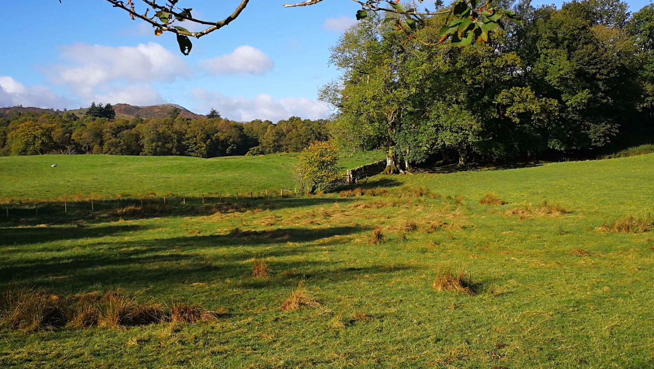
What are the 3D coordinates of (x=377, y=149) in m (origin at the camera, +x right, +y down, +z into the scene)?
(4.32, -2.97, 40.53)

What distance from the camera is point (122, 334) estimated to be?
6.59m

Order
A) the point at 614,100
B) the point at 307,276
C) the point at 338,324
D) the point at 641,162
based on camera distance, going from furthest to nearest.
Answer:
the point at 614,100 > the point at 641,162 > the point at 307,276 > the point at 338,324

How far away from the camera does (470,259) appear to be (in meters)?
11.4

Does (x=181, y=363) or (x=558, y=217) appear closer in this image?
(x=181, y=363)

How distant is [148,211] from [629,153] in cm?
3790

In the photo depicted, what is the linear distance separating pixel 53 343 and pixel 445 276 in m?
6.20

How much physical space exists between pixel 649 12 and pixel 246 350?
57.0 meters

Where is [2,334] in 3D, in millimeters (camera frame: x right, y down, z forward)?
(-4174, 1916, 6453)

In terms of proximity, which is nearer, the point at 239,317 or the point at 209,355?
the point at 209,355

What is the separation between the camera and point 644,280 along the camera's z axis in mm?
8817

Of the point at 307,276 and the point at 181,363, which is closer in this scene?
the point at 181,363

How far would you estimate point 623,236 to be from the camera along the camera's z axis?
12.9 metres

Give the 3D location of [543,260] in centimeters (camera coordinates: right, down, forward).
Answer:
(493, 172, 1089)

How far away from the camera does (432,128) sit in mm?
35769

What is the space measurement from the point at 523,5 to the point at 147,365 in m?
49.6

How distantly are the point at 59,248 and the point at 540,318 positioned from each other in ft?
40.7

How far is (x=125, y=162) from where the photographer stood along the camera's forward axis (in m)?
54.1

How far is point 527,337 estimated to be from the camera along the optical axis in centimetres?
628

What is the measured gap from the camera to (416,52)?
34.1 m

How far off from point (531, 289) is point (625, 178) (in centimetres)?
1978

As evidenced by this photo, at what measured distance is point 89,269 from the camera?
35.7ft

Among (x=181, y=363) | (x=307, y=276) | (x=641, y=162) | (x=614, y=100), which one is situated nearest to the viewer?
(x=181, y=363)
